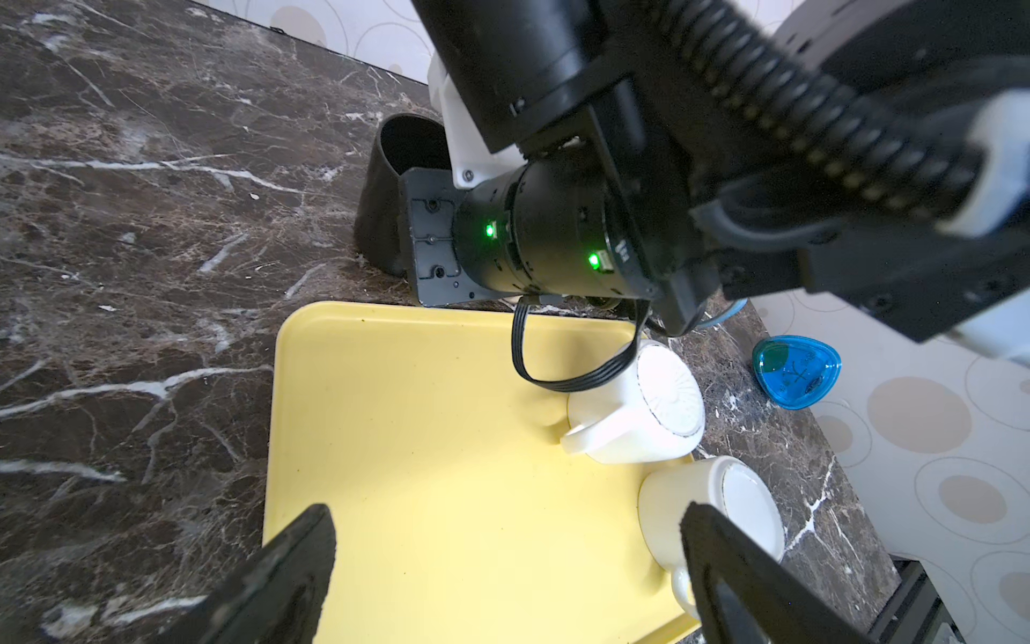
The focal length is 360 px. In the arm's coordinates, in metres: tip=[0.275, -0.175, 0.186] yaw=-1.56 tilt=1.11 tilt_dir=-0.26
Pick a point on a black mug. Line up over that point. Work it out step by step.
Black mug: at (377, 238)
Going straight down, the gripper lands at: (373, 559)
Offset right in the picture ≈ -0.043 m
Offset up in the picture ≈ 0.206 m
Picture right, in the arm's axes = (cos(yaw), sin(yaw)) = (cos(-1.56), sin(-1.56)) = (0.011, -1.000)
Picture up, in the arm's axes = (-sin(yaw), cos(yaw)) = (1.000, 0.011)
Move = offset right × picture right + offset up × picture up = -0.043 × (0.011, -1.000) + 0.206 × (1.000, 0.011) = (0.206, 0.045) m
New position = tip + move = (0.275, -0.175) + (0.206, 0.045) = (0.481, -0.130) m
Length of the move = √(0.206² + 0.045²) = 0.211 m
Lined up before moving (within 0.02 m)? 0.211 ≥ 0.02, so no
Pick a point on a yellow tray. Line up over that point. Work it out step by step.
Yellow tray: at (491, 542)
Going straight down, the gripper lands at: (373, 559)
Offset right in the picture ≈ 0.081 m
Offset up in the picture ≈ 0.010 m
Picture right, in the arm's axes = (cos(yaw), sin(yaw)) = (cos(-1.56), sin(-1.56)) = (0.011, -1.000)
Picture up, in the arm's axes = (-sin(yaw), cos(yaw)) = (1.000, 0.011)
Move = offset right × picture right + offset up × picture up = 0.081 × (0.011, -1.000) + 0.010 × (1.000, 0.011) = (0.011, -0.081) m
New position = tip + move = (0.275, -0.175) + (0.011, -0.081) = (0.286, -0.256) m
Length of the move = √(0.011² + (-0.081)²) = 0.082 m
Lined up before moving (within 0.02 m)? 0.082 ≥ 0.02, so no
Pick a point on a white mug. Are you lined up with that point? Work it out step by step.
White mug: at (716, 481)
Going straight down, the gripper lands at: (373, 559)
Offset right in the picture ≈ 0.240 m
Offset up in the picture ≈ 0.047 m
Picture right, in the arm's axes = (cos(yaw), sin(yaw)) = (cos(-1.56), sin(-1.56)) = (0.011, -1.000)
Picture up, in the arm's axes = (-sin(yaw), cos(yaw)) = (1.000, 0.011)
Move = offset right × picture right + offset up × picture up = 0.240 × (0.011, -1.000) + 0.047 × (1.000, 0.011) = (0.050, -0.239) m
New position = tip + move = (0.275, -0.175) + (0.050, -0.239) = (0.325, -0.414) m
Length of the move = √(0.050² + (-0.239)²) = 0.244 m
Lined up (within 0.02 m)? 0.244 ≥ 0.02, so no
